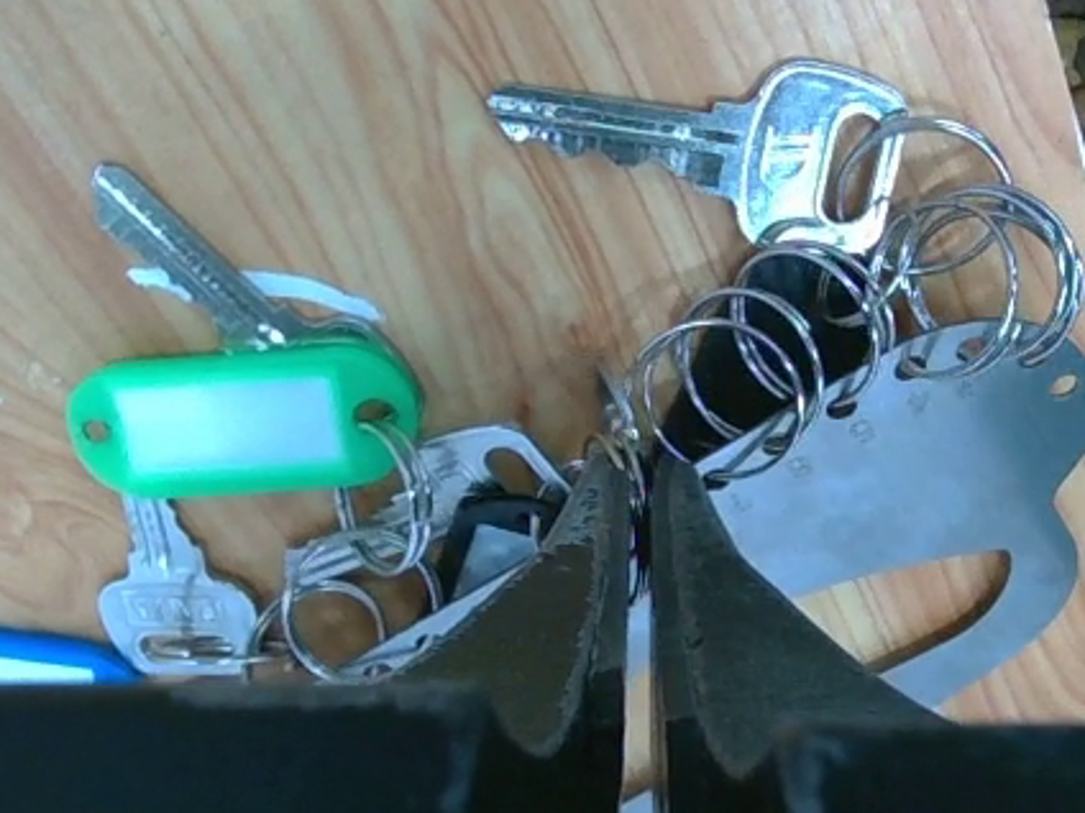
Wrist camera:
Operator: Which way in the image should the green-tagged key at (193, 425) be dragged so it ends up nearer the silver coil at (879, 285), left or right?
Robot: right
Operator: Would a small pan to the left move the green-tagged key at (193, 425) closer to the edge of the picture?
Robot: no
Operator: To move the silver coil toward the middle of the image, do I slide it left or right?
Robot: left
